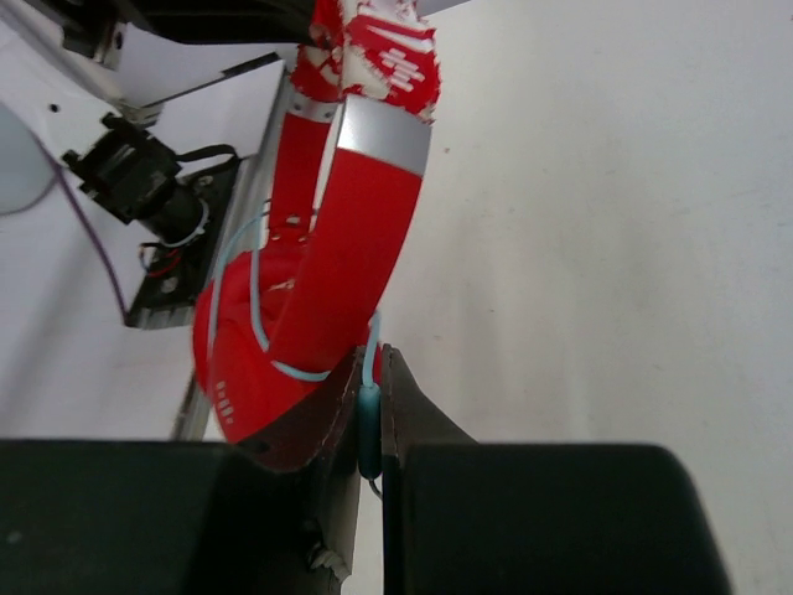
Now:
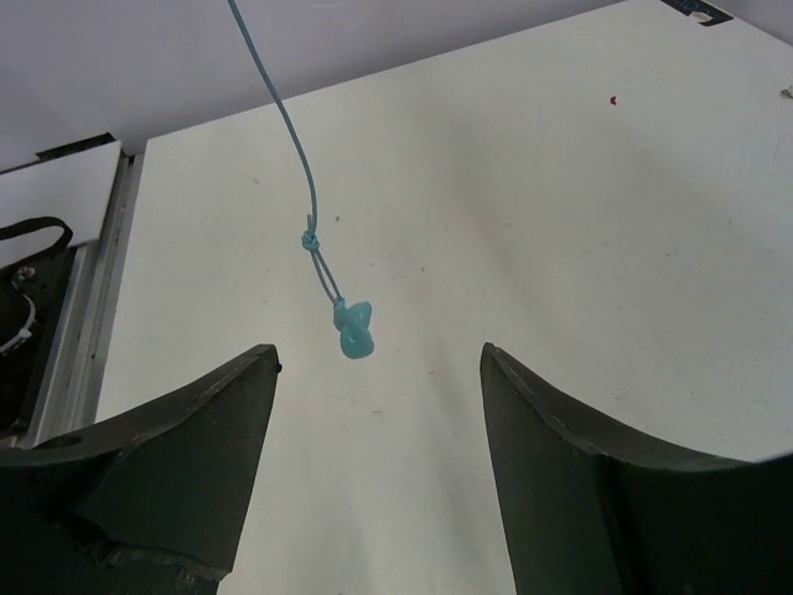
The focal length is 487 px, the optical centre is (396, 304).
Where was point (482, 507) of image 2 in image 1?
[499, 432]
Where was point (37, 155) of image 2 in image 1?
[223, 72]
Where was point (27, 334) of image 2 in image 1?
[201, 231]
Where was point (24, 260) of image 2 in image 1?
[204, 171]
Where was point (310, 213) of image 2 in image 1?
[424, 143]
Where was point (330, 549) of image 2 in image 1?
hidden
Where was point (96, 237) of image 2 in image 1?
[256, 151]
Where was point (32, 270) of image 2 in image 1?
[210, 178]
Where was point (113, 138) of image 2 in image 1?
[278, 56]
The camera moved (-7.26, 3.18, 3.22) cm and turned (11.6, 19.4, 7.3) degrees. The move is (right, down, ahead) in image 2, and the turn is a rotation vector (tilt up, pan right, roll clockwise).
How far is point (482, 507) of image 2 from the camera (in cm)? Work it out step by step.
In image 1: (499, 432)
Lens distortion: small
Corrected for the turn = (499, 432) rotated by (-11.6, -19.4, -7.3) degrees = (357, 537)
Parallax in x = 357 - 482 = -125 px
Pixels from centre = 357 - 396 = -39 px
Depth = (focal length * move right - pixels from centre * move ahead) / parallax = (487 * (-7.26) - (-39) * 3.22) / (-125) = (-3535.62 - (-125.58)) / (-125) = -3410.04 / (-125) = 27.3 cm
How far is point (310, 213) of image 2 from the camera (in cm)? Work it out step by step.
In image 1: (424, 143)
Lens distortion: small
Corrected for the turn = (424, 143) rotated by (-11.6, -19.4, -7.3) degrees = (243, 251)
Parallax in x = 243 - 310 = -67 px
Pixels from centre = 243 - 396 = -153 px
Depth = (focal length * move right - pixels from centre * move ahead) / parallax = (487 * (-7.26) - (-153) * 3.22) / (-67) = (-3535.62 - (-492.66)) / (-67) = -3042.96 / (-67) = 45.4 cm
